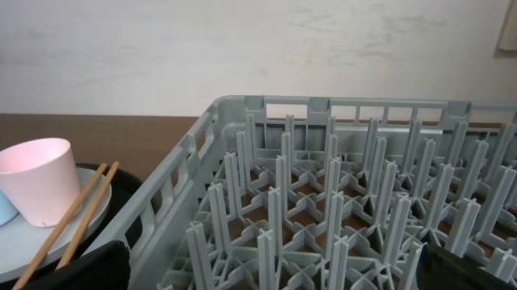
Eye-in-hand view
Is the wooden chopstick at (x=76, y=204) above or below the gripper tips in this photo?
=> The wooden chopstick at (x=76, y=204) appears above the gripper tips in the photo.
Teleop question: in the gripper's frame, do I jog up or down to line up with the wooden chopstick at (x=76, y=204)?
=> Go down.
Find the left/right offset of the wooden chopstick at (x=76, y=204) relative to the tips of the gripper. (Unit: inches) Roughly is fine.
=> Something like 9 inches left.
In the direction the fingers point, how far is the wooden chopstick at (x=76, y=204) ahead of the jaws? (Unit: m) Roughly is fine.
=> Looks like 0.21 meters.
